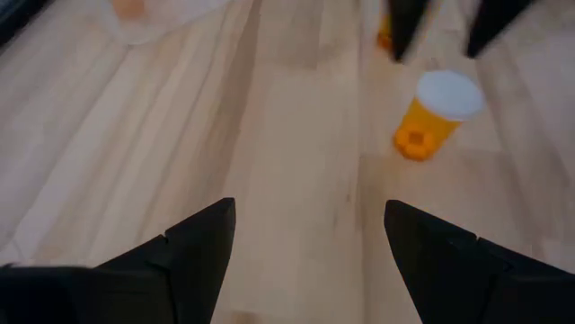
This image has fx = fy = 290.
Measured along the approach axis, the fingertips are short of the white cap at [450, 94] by 4.8 in.
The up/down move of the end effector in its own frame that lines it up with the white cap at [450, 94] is 1.2 in up.
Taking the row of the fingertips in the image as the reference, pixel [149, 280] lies below it.
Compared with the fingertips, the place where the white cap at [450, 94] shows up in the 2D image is higher.
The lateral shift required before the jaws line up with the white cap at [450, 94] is 4.3 in right.
